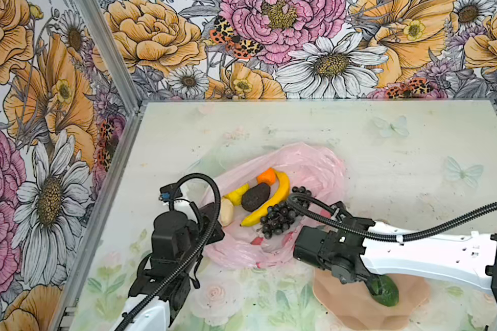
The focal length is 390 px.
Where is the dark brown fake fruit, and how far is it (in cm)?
(253, 197), 95.6 cm
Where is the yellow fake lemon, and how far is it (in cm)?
(236, 196), 95.7 cm
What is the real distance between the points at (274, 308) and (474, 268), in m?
0.506
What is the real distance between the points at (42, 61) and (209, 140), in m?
0.458
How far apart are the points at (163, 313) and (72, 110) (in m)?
0.608
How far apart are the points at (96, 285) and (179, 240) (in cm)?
36.1
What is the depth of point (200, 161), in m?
1.099
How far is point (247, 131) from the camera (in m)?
1.156
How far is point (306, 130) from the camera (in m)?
1.174
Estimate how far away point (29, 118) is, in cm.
80.4
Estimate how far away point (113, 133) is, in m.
1.154
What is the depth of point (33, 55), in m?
0.811
